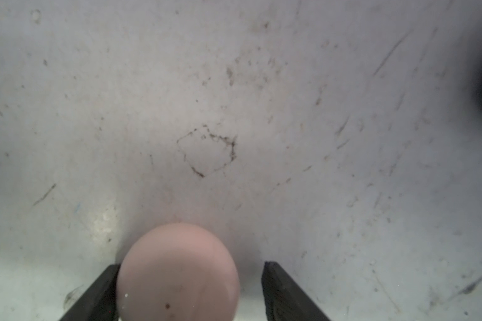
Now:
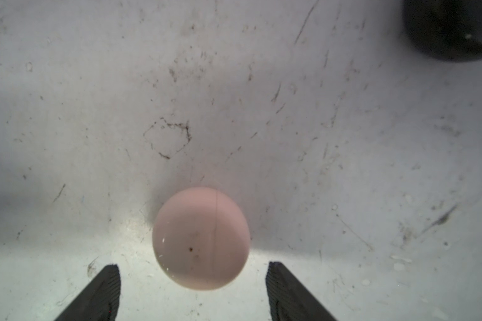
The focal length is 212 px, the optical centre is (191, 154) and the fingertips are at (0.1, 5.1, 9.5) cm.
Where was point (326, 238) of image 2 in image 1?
[357, 295]
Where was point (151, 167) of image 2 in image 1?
[178, 183]
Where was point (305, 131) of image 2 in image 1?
[361, 175]
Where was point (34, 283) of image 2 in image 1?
out of view
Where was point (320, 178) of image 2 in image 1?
[366, 229]
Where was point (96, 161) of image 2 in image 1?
[106, 162]
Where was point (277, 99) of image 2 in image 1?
[341, 133]
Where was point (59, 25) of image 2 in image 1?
out of view
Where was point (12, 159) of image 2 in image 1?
out of view
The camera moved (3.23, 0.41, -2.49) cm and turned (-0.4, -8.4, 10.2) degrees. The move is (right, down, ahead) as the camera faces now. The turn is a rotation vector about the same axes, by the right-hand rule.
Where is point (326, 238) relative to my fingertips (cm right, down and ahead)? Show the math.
Match in image 1: (357, 295)
Lens distortion: small
Without the rotation = (357, 295) rotated by (0.4, 8.4, -10.2) degrees = (440, 275)
Parallax in x = 440 − 326 = 114 px
Pixels from centre = 440 − 191 = 249 px
Depth = (focal length × move right − pixels from centre × move ahead) ÷ parallax = (212 × 3.23 − 249 × (-2.49)) ÷ 114 = (684.76 − (-620.01)) ÷ 114 = 1304.77 ÷ 114 = 11.4 cm
Right of the camera ≈ 7.3 cm
Down from the camera ≈ 4.2 cm
From the fingertips = (right, down, depth) − fingertips = (7.3, 4.2, 11.4) − (0.1, 5.1, 9.5) = (7.2, -0.9, 1.9) cm
Is that point where the fingertips would close? no
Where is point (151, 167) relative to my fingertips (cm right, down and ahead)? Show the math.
Match in image 1: (178, 183)
Lens distortion: small
Without the rotation = (178, 183) rotated by (0.4, 8.4, -10.2) degrees = (214, 181)
Parallax in x = 214 − 151 = 63 px
Pixels from centre = 214 − 191 = 23 px
Depth = (focal length × move right − pixels from centre × move ahead) ÷ parallax = (212 × 3.23 − 23 × (-2.49)) ÷ 63 = (684.76 − (-57.27)) ÷ 63 = 742.03 ÷ 63 = 11.8 cm
Right of the camera = (x − centre x) × depth ÷ focal length = (151 − 191) × 11.8 ÷ 212 = -2.2 cm
Down from the camera = (y − centre y) × depth ÷ focal length = (167 − 154) × 11.8 ÷ 212 = 0.7 cm
From the fingertips = (right, down, depth) − fingertips = (-2.2, 0.7, 11.8) − (0.1, 5.1, 9.5) = (-2.3, -4.4, 2.3) cm
Is that point where the fingertips would close? no
